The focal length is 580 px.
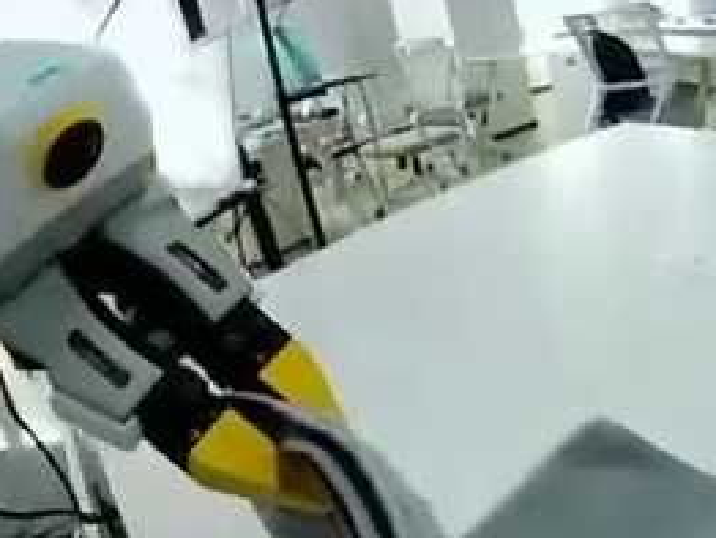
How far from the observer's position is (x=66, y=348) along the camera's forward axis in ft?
0.546

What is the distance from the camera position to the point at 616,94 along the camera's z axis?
7.603 feet

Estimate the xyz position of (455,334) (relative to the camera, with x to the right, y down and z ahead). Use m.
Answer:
(0.092, 0.062, 0.543)

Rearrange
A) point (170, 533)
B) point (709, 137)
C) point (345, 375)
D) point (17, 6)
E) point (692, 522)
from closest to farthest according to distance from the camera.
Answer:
point (692, 522) → point (170, 533) → point (345, 375) → point (709, 137) → point (17, 6)

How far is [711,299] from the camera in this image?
18.67 inches

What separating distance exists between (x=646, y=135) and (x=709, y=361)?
0.804 m

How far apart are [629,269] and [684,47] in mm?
2898

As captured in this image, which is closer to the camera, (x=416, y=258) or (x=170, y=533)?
(x=170, y=533)

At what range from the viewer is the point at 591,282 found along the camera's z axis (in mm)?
559

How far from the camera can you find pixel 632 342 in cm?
44.9

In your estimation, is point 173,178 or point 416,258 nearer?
point 416,258

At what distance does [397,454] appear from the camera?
40.8 centimetres

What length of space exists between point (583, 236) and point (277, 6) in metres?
1.699

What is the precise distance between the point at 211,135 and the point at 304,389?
2.499 feet

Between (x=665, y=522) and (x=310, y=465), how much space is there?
237 mm

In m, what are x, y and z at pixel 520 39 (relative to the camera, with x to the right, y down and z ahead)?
(1.325, -2.040, 4.593)

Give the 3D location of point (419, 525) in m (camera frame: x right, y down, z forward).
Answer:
(0.014, 0.061, 0.128)

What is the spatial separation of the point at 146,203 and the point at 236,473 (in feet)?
0.335

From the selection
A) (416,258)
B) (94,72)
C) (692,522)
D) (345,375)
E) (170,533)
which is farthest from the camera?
(416,258)

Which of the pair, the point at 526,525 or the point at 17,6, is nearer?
the point at 526,525

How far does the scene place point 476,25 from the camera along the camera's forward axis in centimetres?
431.7

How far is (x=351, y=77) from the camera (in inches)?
79.04

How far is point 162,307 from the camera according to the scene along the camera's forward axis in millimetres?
198
